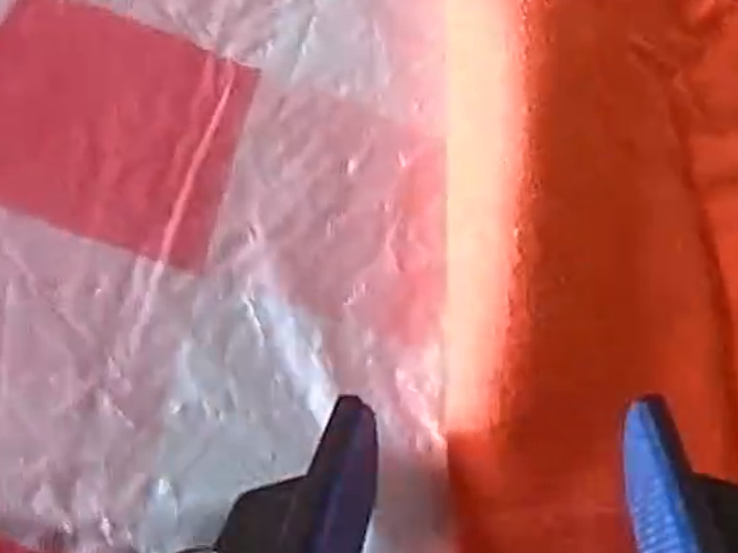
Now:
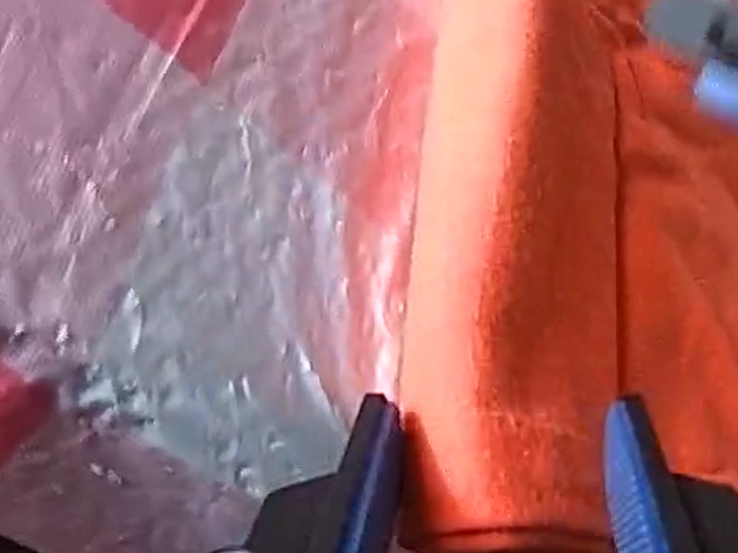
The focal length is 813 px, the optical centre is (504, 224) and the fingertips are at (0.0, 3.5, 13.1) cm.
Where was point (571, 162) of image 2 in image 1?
[617, 215]
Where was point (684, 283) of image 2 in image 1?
out of view
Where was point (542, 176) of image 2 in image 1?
[569, 248]
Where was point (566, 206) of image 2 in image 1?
[616, 265]
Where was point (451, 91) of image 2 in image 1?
[460, 193]
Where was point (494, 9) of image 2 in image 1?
[486, 98]
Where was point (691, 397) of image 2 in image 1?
out of view
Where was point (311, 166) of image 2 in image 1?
[329, 314]
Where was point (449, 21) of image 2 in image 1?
[453, 124]
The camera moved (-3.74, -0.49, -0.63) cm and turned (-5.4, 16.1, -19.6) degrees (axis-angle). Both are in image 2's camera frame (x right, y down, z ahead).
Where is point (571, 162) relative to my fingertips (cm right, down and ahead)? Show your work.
Same point in image 1: (617, 215)
Lens distortion: small
Corrected for the turn = (617, 215) rotated by (5.4, -16.1, 19.6) degrees = (401, 139)
Parallax in x = 401 - 571 = -170 px
Pixels from centre = 401 - 504 = -103 px
Depth = (focal length * move right - pixels from centre * move ahead) / parallax = (813 * (-3.74) - (-103) * (-0.63)) / (-170) = (-3040.62 - 64.89) / (-170) = -3105.51 / (-170) = 18.3 cm
Right of the camera = (x - centre x) * depth / focal length = (571 - 504) * 18.3 / 813 = 1.5 cm
Down from the camera = (y - centre y) * depth / focal length = (162 - 224) * 18.3 / 813 = -1.4 cm
From the fingertips = (right, down, depth) - fingertips = (1.5, -1.4, 18.3) - (0.0, 3.5, 13.1) = (1.5, -4.9, 5.2) cm
Between the fingers? no
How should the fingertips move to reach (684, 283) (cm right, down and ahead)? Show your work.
Same point in image 1: out of view, so can't triangulate
Depth by eye: about 22.3 cm
Right of the camera = (x - centre x) * depth / focal length = (684 - 504) * 22.3 / 813 = 4.9 cm
Down from the camera = (y - centre y) * depth / focal length = (283 - 224) * 22.3 / 813 = 1.6 cm
From the fingertips = (right, down, depth) - fingertips = (4.9, 1.6, 22.3) - (0.0, 3.5, 13.1) = (4.9, -1.9, 9.2) cm
Between the fingers? no
